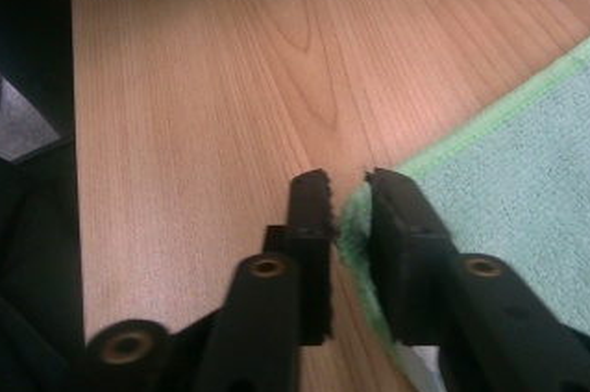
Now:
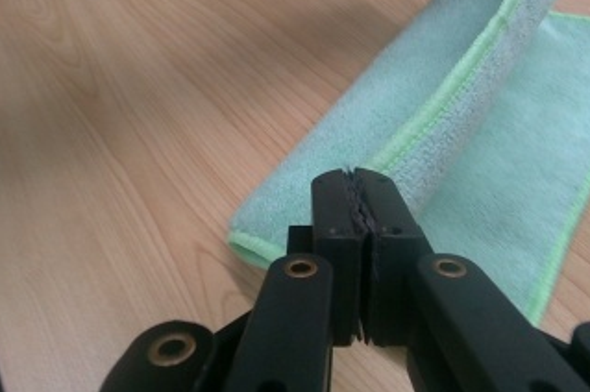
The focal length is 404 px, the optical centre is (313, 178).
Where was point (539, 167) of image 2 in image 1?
out of view
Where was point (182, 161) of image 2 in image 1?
hidden
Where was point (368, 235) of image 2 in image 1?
on the gripper
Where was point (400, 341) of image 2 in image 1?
on the gripper
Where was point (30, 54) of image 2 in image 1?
[233, 2]
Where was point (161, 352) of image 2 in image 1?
on the gripper
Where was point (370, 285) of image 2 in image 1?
on the gripper
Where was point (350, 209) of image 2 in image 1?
on the gripper
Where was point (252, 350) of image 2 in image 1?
on the gripper
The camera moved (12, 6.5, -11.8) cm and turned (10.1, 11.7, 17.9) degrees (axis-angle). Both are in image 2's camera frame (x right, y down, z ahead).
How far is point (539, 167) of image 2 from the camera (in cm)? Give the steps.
Same point in image 1: out of view, so can't triangulate
Estimated depth ≈ 20.9 cm
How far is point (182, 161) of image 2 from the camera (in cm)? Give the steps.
Same point in image 1: hidden, so can't triangulate
Estimated depth ≈ 23.1 cm
